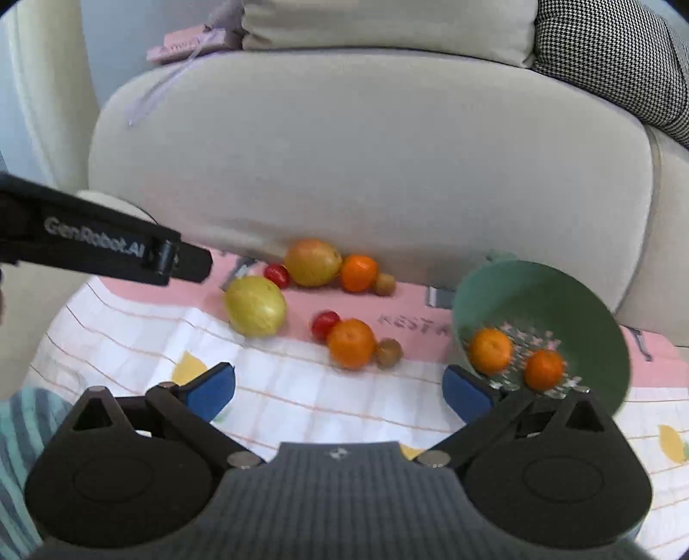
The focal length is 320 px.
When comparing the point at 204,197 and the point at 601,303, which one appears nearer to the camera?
the point at 601,303

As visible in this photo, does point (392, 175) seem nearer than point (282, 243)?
Yes

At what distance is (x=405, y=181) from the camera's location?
31.8cm

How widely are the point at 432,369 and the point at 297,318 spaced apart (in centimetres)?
14.8

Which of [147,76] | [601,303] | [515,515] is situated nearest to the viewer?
[515,515]

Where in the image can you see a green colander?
(560, 293)

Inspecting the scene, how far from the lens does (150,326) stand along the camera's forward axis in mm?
303

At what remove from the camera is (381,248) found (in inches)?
14.28

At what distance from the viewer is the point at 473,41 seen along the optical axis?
0.252m

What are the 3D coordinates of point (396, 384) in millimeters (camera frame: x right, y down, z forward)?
(43, 80, 282)

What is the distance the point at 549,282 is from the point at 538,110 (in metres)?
0.181

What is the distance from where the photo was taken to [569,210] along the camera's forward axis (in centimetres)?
28.6

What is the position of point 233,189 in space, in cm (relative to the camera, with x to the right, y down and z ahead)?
(-14.1, -12.9, 36.4)

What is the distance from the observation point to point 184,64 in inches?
12.34

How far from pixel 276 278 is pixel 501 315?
0.823 ft

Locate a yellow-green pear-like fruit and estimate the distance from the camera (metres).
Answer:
(255,306), 0.287 metres

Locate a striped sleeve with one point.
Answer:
(22, 431)

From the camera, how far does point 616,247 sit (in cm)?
28.6

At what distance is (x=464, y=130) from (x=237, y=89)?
0.260 m

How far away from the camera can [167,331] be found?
0.970 feet
